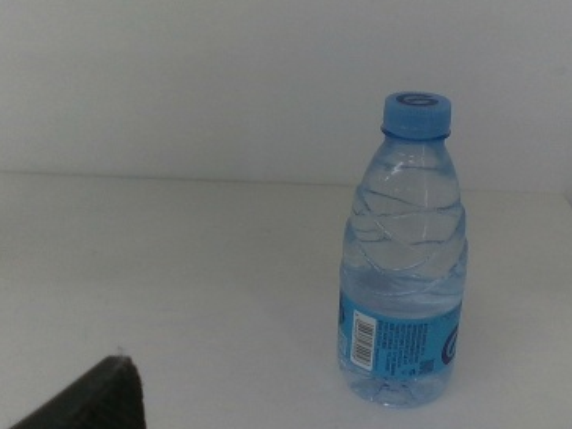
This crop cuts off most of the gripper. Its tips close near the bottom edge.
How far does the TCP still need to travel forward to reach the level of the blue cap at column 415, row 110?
22.4 cm
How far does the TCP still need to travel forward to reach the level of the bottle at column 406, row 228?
22.2 cm
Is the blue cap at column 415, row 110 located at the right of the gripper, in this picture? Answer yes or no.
yes
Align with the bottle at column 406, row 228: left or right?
right
